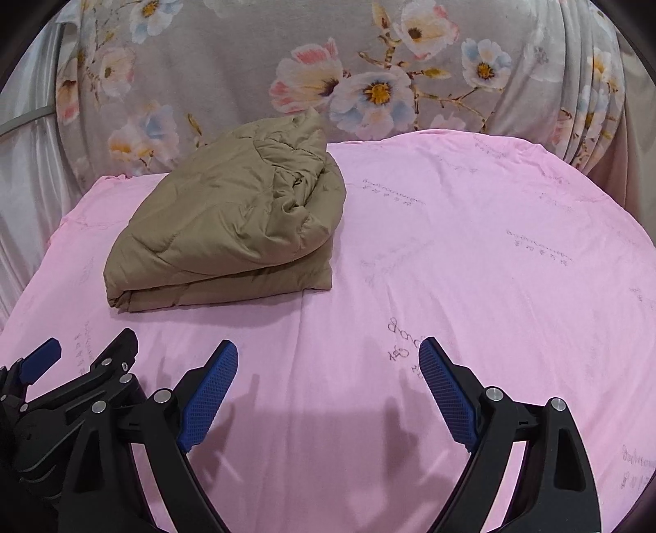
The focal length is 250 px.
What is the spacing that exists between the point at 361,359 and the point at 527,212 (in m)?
0.352

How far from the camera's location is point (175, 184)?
0.239 meters

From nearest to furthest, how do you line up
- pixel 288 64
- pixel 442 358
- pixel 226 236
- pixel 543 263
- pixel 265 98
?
pixel 442 358, pixel 226 236, pixel 543 263, pixel 288 64, pixel 265 98

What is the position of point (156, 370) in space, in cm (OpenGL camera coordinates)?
(-14.0, -7.6, -16.0)

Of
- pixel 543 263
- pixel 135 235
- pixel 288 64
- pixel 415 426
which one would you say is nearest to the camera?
pixel 415 426

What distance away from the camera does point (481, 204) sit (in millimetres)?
321

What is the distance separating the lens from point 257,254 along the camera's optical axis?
0.526 feet

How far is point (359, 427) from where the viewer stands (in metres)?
0.126

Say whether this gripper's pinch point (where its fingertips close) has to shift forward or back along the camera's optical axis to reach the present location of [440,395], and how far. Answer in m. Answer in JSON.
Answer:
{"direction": "back", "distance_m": 0.042}

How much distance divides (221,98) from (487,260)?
2.086 ft

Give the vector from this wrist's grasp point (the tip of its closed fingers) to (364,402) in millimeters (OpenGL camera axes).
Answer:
(20, -39, -9)

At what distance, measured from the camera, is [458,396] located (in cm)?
7.3

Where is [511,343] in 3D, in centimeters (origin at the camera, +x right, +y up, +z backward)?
(13.5, -5.0, -14.9)

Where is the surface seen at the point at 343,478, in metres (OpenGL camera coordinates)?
(0.007, -0.106, -0.103)

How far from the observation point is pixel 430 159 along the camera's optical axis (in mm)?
473

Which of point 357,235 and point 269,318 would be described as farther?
point 357,235

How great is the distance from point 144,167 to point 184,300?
2.151 feet

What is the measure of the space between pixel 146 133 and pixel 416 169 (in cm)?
70.1

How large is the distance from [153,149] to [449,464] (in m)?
0.844

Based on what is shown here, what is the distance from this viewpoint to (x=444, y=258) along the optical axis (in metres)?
0.235

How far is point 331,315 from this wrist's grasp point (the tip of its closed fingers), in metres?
0.066

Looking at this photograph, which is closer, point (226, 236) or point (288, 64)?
point (226, 236)

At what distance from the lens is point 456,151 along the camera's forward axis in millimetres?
514

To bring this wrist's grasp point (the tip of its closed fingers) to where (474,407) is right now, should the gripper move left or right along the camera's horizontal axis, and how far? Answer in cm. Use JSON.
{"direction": "right", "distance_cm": 4.6}

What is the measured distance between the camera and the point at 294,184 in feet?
0.692

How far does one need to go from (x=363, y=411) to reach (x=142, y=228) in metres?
0.233

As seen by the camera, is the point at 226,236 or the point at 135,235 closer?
the point at 226,236
